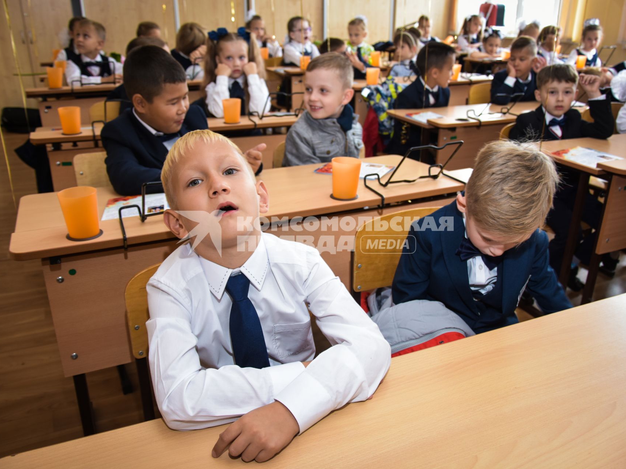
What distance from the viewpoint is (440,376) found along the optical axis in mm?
777

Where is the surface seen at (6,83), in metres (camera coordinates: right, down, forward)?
(-3.26, -1.60, 5.03)

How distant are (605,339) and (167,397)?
2.57 ft

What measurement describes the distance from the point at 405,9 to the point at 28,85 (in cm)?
462

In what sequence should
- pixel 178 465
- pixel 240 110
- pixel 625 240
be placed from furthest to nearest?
1. pixel 240 110
2. pixel 625 240
3. pixel 178 465

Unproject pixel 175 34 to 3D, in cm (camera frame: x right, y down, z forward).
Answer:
(-166, -241, 571)

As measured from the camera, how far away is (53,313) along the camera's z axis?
137cm

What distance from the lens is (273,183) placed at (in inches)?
72.1

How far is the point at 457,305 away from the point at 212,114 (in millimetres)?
2458

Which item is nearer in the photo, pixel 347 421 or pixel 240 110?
pixel 347 421

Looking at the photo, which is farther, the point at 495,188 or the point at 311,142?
the point at 311,142

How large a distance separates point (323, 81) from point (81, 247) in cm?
137

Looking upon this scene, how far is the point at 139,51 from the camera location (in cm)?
193

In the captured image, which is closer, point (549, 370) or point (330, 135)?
point (549, 370)

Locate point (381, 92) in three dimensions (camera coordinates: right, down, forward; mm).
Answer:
(530, -1095, 3658)

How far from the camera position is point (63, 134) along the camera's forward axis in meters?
2.55

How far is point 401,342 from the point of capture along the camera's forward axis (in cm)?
115

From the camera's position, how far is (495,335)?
891 millimetres

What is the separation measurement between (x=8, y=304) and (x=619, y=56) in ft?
15.1

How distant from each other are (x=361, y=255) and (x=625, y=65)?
368 centimetres

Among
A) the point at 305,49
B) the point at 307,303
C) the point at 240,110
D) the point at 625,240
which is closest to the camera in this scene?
the point at 307,303

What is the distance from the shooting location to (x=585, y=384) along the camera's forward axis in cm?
77

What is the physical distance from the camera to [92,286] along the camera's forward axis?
4.63 feet
